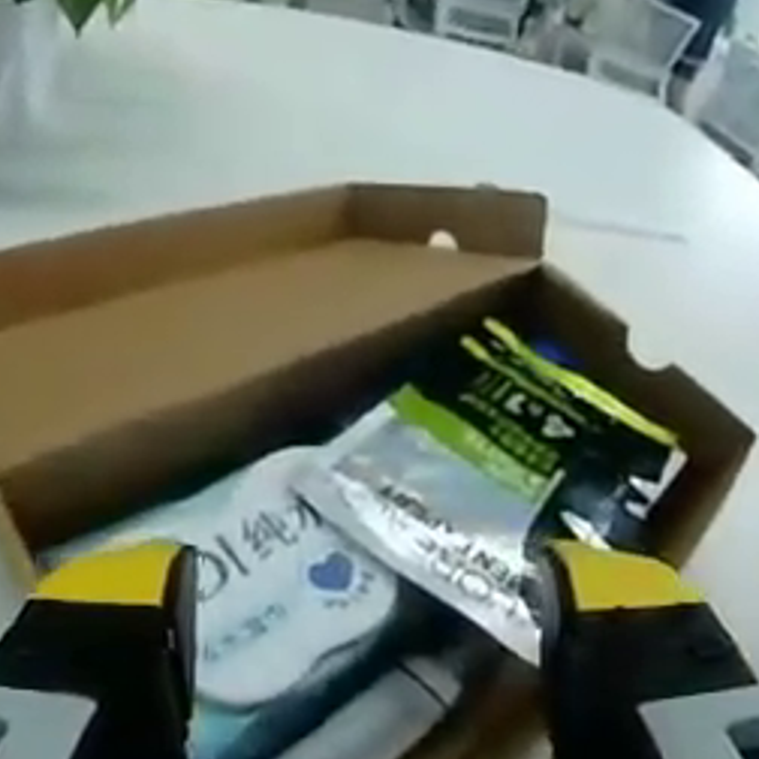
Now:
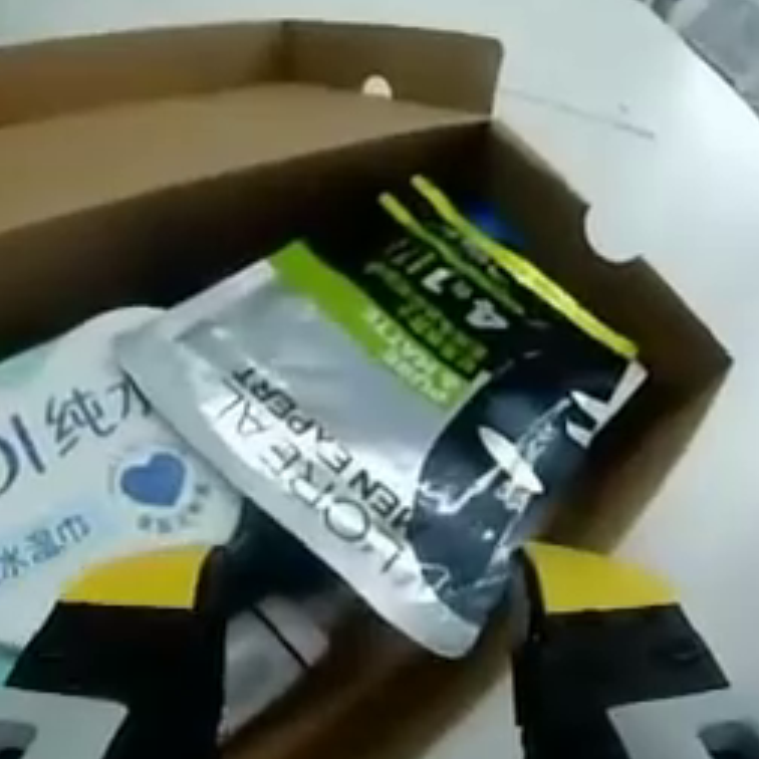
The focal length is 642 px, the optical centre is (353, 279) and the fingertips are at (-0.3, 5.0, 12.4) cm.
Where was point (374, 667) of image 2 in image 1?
[499, 701]
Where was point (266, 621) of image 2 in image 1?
[412, 675]
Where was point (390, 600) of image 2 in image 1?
[514, 639]
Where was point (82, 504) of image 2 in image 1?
[280, 595]
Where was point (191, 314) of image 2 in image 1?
[339, 449]
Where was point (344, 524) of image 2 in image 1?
[473, 589]
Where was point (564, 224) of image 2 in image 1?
[610, 343]
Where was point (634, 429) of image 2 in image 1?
[680, 501]
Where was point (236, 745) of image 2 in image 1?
out of view
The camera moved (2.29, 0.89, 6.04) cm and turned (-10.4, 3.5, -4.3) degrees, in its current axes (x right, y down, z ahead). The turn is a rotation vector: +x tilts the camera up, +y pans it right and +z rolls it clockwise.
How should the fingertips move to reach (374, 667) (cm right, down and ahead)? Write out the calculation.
Match in image 1: (499, 701)
Lens distortion: too large to triangulate
Depth by eye ~ 17.5 cm
Right of the camera ~ 0.7 cm
Down from the camera ~ 12.2 cm
From the fingertips = (right, down, depth) - fingertips = (0.7, 12.2, 17.5) - (-0.3, 5.0, 12.4) = (1.0, 7.2, 5.1) cm
Between the fingers? no
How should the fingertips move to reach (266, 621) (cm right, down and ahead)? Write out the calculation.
Match in image 1: (412, 675)
Lens distortion: too large to triangulate
Depth by eye ~ 16.1 cm
Right of the camera ~ -2.4 cm
Down from the camera ~ 9.6 cm
From the fingertips = (right, down, depth) - fingertips = (-2.4, 9.6, 16.1) - (-0.3, 5.0, 12.4) = (-2.1, 4.6, 3.7) cm
Between the fingers? no
